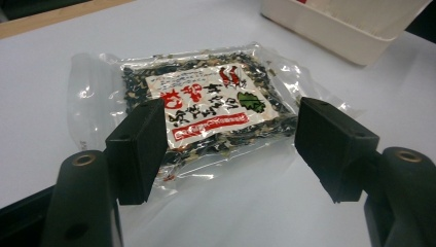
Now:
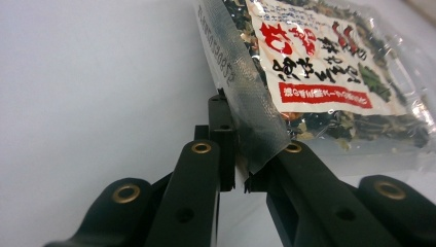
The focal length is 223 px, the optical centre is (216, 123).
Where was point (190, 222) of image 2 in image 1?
on the gripper
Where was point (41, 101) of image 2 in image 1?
[24, 165]
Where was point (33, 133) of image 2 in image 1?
[20, 187]
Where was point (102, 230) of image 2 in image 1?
on the gripper
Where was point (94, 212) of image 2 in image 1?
on the gripper
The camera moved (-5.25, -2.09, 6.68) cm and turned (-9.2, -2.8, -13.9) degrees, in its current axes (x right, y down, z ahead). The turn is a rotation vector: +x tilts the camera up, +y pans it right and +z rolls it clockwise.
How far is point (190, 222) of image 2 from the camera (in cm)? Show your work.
Match in image 1: it moves with the camera, so can't triangulate
Depth by eye: about 5.0 cm
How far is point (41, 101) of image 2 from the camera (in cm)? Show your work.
Match in image 1: (24, 165)
Lens distortion: small
With the camera's turn undone = (24, 165) rotated by (9.2, 2.8, 13.9) degrees = (42, 84)
Disparity in y = 84 - 101 = -17 px
Pixels from centre = 84 - 123 = -39 px
Depth = (focal length * move down - pixels from centre * move ahead) / disparity = (223 * (-2.09) - (-39) * 6.68) / (-17) = (-466.07 - (-260.52)) / (-17) = -205.55 / (-17) = 12.1 cm
